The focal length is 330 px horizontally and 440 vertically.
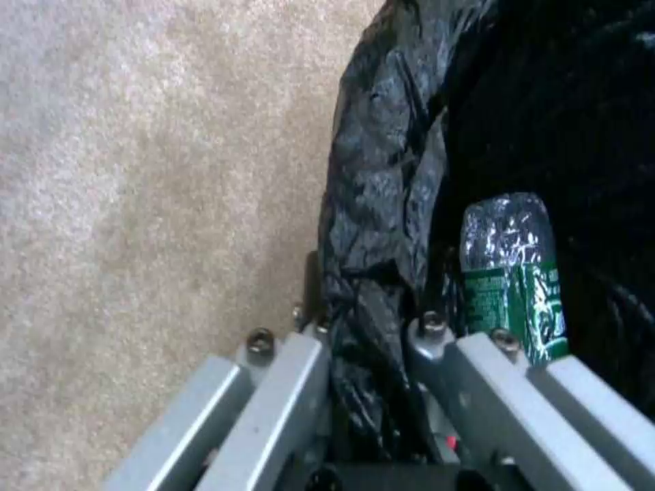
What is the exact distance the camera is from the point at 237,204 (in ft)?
1.060

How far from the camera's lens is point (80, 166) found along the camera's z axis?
28.1cm

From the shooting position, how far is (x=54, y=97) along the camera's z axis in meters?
0.286

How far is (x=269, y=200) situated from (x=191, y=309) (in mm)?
107

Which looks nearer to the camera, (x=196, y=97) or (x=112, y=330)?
(x=112, y=330)

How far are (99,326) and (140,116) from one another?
0.478 feet

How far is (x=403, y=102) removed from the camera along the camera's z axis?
12.1cm

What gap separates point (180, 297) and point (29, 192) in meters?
0.132

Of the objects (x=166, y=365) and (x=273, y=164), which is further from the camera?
(x=273, y=164)

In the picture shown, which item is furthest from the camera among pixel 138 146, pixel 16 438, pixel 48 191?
pixel 138 146

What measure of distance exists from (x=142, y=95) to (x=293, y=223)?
16.8 centimetres

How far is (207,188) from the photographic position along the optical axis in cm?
31.6

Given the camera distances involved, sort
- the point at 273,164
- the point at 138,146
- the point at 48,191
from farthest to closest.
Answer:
the point at 273,164 > the point at 138,146 > the point at 48,191

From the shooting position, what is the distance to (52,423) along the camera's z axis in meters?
0.238

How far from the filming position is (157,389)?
0.874ft

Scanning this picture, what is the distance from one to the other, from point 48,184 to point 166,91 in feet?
0.383

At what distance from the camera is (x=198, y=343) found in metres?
0.284

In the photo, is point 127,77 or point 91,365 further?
point 127,77

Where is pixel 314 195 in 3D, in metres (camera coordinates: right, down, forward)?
(-0.016, -0.038, 0.355)

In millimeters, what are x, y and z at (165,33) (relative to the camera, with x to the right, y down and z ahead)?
(-166, -159, 335)

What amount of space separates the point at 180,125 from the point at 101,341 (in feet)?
0.523

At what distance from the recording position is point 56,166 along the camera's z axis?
0.902 ft

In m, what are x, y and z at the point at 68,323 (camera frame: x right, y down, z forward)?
(-0.201, 0.047, 0.254)
